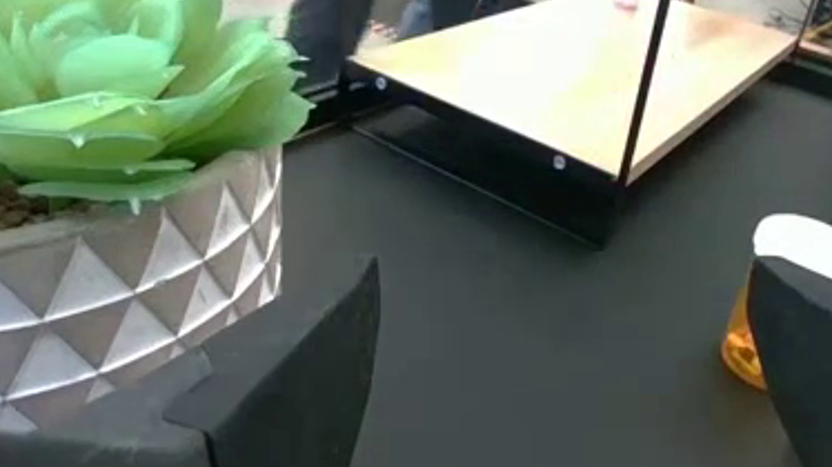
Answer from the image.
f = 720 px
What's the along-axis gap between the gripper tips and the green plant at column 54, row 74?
0.034 m

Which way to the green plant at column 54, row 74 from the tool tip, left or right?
Left

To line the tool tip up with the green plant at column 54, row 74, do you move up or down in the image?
Up

